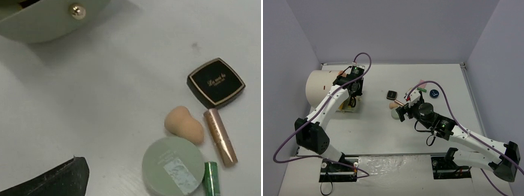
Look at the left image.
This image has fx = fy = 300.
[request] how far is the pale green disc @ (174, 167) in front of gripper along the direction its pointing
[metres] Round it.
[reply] About 0.11 meters
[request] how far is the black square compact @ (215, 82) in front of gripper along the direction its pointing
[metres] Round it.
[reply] About 0.24 meters
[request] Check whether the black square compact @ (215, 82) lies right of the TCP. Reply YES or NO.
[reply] YES
